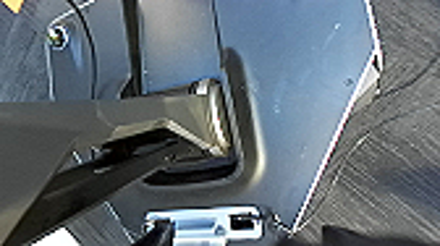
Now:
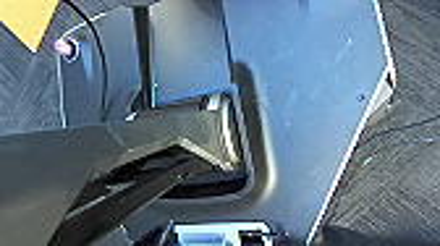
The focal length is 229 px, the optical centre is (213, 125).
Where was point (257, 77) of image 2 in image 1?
[247, 63]
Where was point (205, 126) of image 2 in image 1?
[193, 110]
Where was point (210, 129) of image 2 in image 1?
[199, 113]
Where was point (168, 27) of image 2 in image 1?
[158, 14]
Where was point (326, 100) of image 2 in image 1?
[314, 85]
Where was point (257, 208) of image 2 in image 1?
[247, 192]
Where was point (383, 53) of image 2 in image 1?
[370, 37]
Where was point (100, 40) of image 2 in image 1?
[90, 29]
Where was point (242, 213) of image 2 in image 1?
[232, 197]
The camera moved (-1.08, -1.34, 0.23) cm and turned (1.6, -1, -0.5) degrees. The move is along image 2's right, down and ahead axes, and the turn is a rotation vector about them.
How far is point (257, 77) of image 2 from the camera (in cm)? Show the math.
Same point in image 1: (247, 63)
Lens distortion: small
Without the rotation = (247, 63) rotated by (-1.6, 1, 0.5) degrees = (251, 70)
Shift in y = 70 - 77 = -7 px, too small to triangulate
Depth by eye ≈ 39.9 cm
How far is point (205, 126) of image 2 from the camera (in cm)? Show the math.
Same point in image 1: (193, 110)
Lens distortion: small
Without the rotation = (193, 110) rotated by (-1.6, 1, 0.5) degrees = (197, 116)
Shift in y = 116 - 126 = -10 px
Pixels from centre = 116 - 125 = -9 px
Depth = (focal length * move down - pixels from centre * move ahead) / shift = (229 * (-1.34) - (-9) * 0.23) / (-10) = (-306.86 - (-2.07)) / (-10) = -304.79 / (-10) = 30.5 cm
